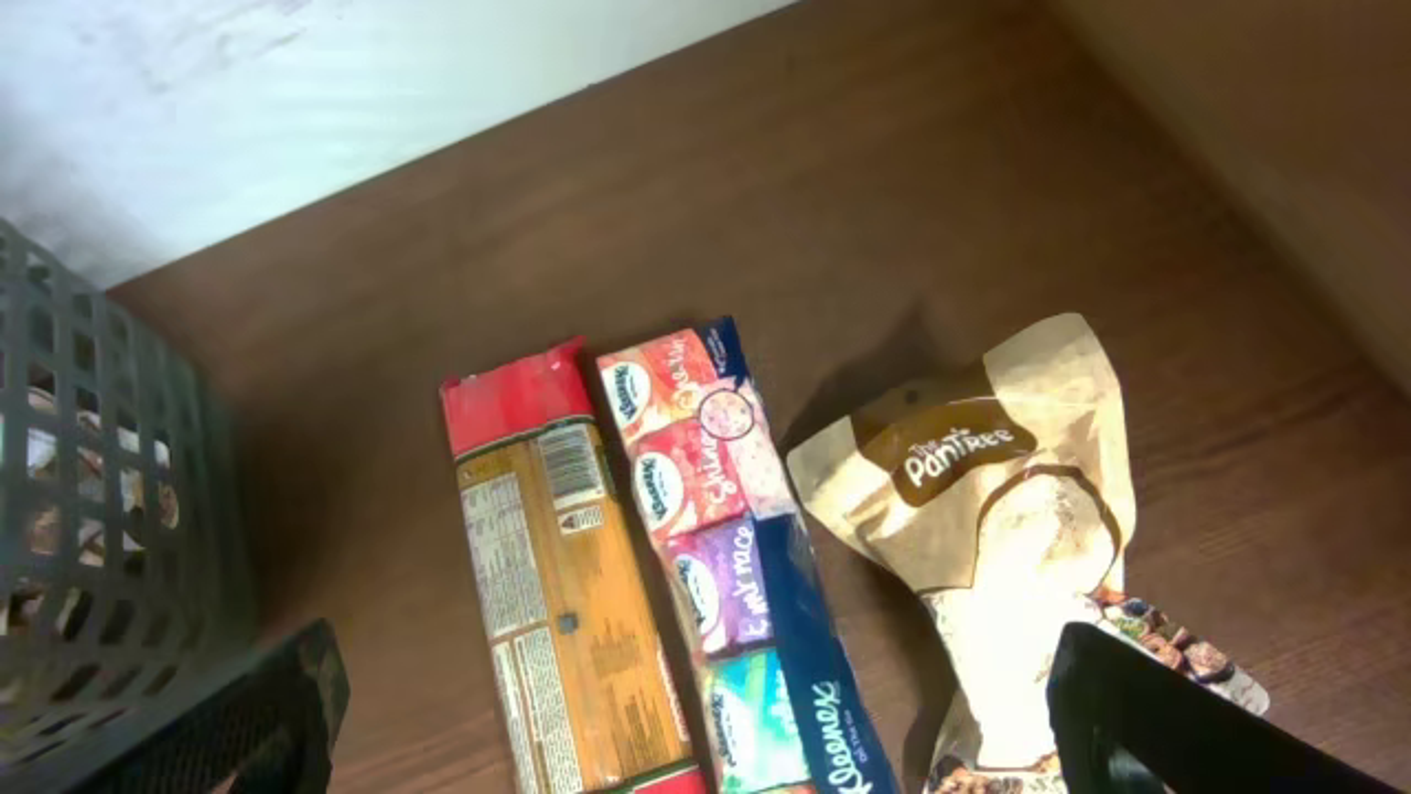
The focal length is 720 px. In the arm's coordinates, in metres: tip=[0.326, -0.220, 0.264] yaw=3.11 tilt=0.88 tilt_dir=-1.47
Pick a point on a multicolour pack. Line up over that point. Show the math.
Multicolour pack: at (785, 717)
Going straight down, the gripper lands at: (780, 705)
Gap right in the picture ≈ 0.002 m
Gap up in the picture ≈ -0.005 m
Picture right, in the arm's axes = (cos(yaw), sin(yaw)) = (cos(3.11), sin(3.11)) = (-1.000, 0.032)
Picture up, in the arm's axes = (-sin(yaw), cos(yaw)) = (-0.032, -1.000)
Move = gap right * picture right + gap up * picture up = 0.002 * (-1.000, 0.032) + (-0.005) * (-0.032, -1.000) = (-0.002, 0.005) m
New position = tip + move = (0.326, -0.220) + (-0.002, 0.005) = (0.324, -0.215) m
Length of the move = sqrt((-0.002)^2 + 0.005^2) = 0.005 m
Lined up before moving (within 0.02 m)? 0.005 < 0.02, so yes
